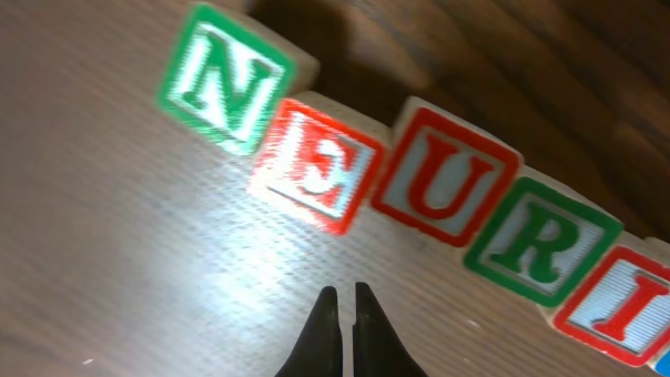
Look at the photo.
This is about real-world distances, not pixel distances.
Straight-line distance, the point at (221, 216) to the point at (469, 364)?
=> 11.4 cm
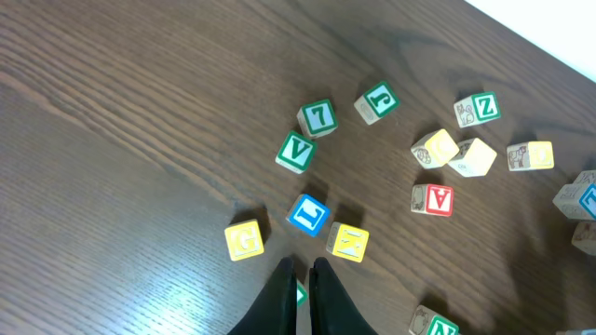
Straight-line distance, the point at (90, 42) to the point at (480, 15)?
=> 44.4 cm
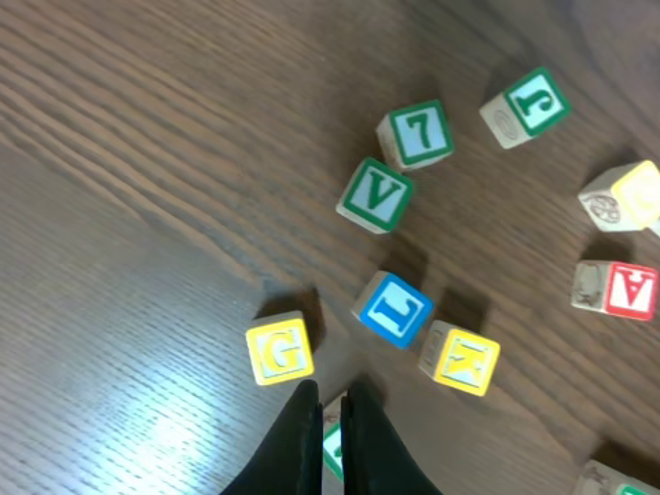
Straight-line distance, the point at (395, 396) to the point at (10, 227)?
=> 24.0 cm
